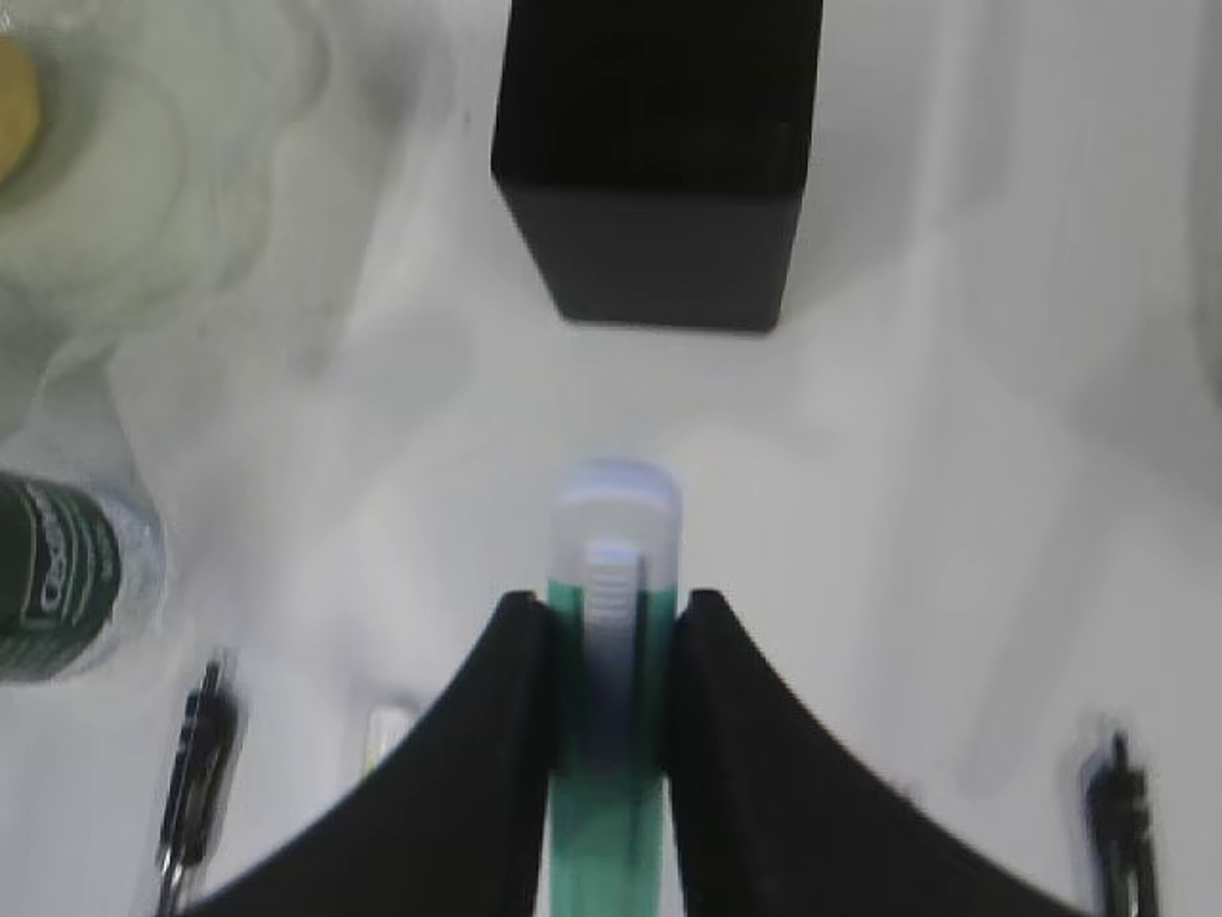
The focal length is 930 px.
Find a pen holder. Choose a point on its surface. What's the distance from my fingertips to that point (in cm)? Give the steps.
Where the fingertips would meet: at (606, 619), depth ≈ 12.1 cm
Pen holder: at (659, 174), depth ≈ 21.8 cm
Ahead = object depth - fingertip depth = 21.8 - 12.1 = 9.7 cm
Right of the fingertips ≈ 1.2 cm
Down from the fingertips ≈ -8.3 cm
Distance = √(ahead² + right² + down²) = √(9.7² + 1.2² + (-8.3)²) = 12.8 cm
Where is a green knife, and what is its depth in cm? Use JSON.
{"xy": [617, 526], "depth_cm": 10.5}
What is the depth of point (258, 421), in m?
0.328
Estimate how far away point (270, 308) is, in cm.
33.6
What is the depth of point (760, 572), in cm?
29.9
